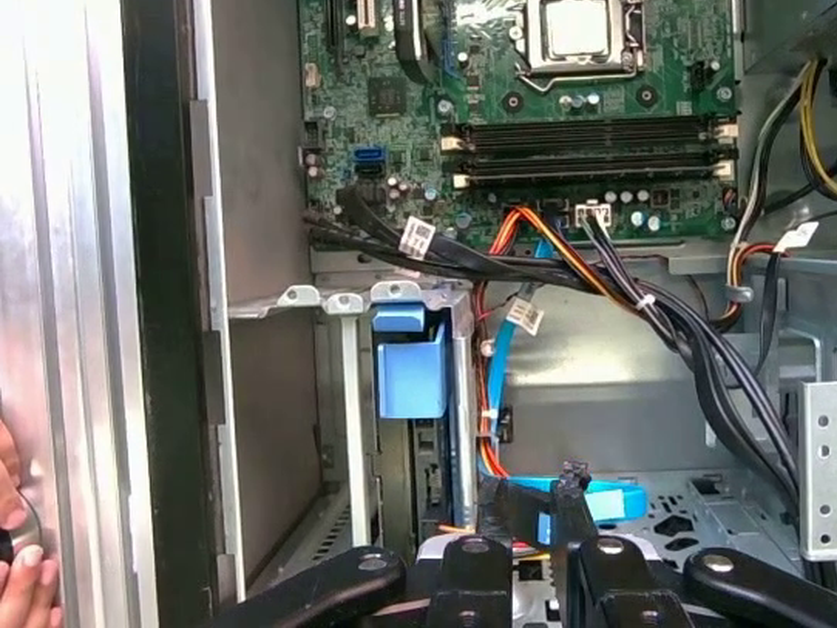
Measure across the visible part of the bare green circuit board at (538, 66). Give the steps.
Physical span: about 24.5 cm
Endpoints: (303, 66), (734, 66)
Span in the image = 734 - 303 = 431 px
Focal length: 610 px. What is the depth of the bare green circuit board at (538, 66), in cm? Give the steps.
Distance from the camera = focal length * physical span / span in the image = 610 * 24.5 / 431 = 34.7 cm
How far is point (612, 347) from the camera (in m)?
0.367
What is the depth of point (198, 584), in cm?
19.9
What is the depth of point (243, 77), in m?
0.270
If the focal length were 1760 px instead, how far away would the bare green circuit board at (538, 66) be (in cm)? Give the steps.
Distance from the camera = focal length * physical span / span in the image = 1760 * 24.5 / 431 = 100.0 cm
